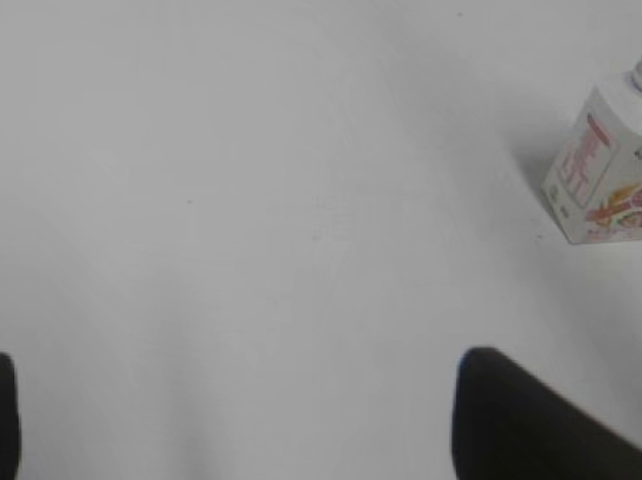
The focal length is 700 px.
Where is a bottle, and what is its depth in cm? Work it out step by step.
Location: (609, 186)
Edges: (609, 79), (609, 240)
Apparent size = 240 - 79 = 161 px
True size: about 9.8 cm
Depth = focal length * true size / apparent size = 700 * 9.8 / 161 = 42.6 cm
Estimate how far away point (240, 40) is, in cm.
59.6
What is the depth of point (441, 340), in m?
0.390
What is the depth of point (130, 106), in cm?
54.6
